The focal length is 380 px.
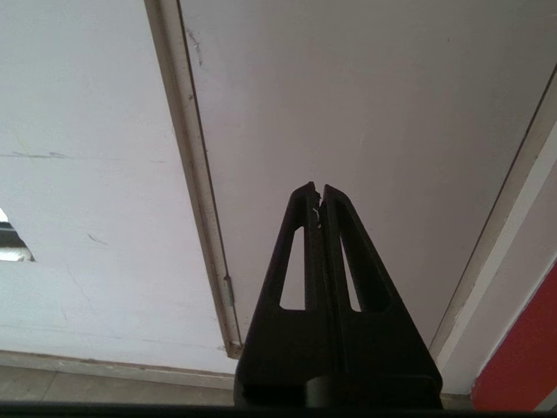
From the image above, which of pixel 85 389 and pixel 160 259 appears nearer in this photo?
pixel 160 259

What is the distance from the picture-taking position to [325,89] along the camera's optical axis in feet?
1.814

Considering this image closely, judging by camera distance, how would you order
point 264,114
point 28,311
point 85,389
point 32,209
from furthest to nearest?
point 85,389 > point 28,311 > point 32,209 > point 264,114

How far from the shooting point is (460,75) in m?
0.514

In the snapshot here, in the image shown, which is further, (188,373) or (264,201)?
(188,373)

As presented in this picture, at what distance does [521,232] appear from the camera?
0.634 meters

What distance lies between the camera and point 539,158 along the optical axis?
573 millimetres

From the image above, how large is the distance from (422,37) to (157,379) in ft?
3.824

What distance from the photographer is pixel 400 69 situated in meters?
0.520

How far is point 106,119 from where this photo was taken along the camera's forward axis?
0.599 metres

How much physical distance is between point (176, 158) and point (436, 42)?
42.1 centimetres

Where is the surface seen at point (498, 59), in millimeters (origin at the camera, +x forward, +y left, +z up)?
(496, -292, 199)

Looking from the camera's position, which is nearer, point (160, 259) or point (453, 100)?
point (453, 100)

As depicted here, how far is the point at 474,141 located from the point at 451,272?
306 mm

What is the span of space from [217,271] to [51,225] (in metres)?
0.354

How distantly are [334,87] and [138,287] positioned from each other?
640mm

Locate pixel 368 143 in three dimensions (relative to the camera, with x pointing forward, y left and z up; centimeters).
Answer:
(60.0, -14.3, 10.4)

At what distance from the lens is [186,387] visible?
1171mm

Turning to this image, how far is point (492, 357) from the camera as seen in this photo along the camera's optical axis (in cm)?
87.0

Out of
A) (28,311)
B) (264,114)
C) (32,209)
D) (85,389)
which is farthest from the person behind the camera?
(85,389)

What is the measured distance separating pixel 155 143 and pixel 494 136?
52.8cm

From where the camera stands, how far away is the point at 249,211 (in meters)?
0.727

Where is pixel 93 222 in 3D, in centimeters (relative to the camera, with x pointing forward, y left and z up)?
(75.8, 36.7, -2.7)
